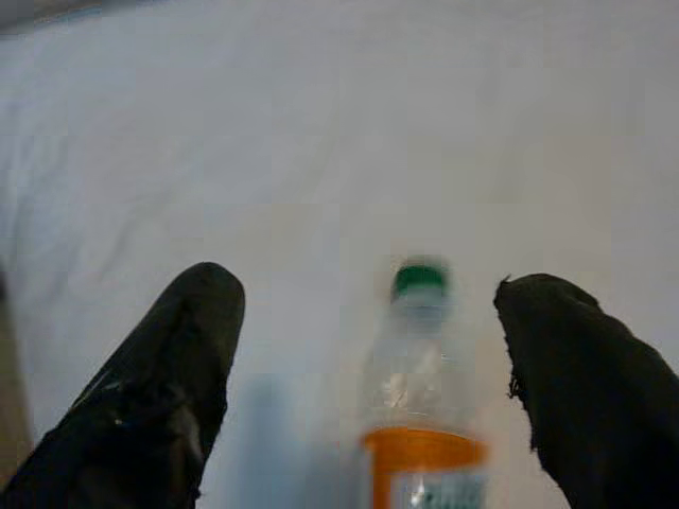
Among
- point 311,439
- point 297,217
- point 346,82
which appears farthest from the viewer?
point 346,82

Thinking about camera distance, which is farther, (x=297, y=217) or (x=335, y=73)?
(x=335, y=73)

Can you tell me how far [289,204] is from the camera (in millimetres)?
300

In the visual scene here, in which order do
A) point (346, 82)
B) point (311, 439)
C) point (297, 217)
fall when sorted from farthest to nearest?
1. point (346, 82)
2. point (297, 217)
3. point (311, 439)

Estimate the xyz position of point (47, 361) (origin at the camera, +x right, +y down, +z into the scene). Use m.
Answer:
(-0.177, 0.066, 0.266)

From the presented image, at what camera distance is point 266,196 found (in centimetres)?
30.2

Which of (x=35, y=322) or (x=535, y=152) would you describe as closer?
(x=35, y=322)

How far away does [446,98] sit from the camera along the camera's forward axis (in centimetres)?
37.4

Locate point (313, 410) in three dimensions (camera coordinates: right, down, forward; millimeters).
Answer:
(-13, 84, 230)

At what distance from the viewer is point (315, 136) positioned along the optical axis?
0.34m

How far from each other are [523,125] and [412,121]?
9.6 centimetres

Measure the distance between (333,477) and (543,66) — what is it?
399 millimetres

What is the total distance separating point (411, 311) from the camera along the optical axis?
0.763 feet

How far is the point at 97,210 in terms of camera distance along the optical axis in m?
0.30

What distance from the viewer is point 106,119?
33.5 centimetres

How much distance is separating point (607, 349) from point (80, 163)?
0.34 meters

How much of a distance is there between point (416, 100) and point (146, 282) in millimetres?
257

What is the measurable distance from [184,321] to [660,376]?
7.4 centimetres

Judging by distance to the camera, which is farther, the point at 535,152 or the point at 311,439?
the point at 535,152

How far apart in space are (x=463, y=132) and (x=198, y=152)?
0.21m

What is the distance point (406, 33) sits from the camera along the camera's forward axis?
421 mm

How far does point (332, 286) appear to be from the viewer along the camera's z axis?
0.27 metres

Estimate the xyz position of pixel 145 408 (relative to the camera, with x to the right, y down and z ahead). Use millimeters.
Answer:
(-27, 22, 61)
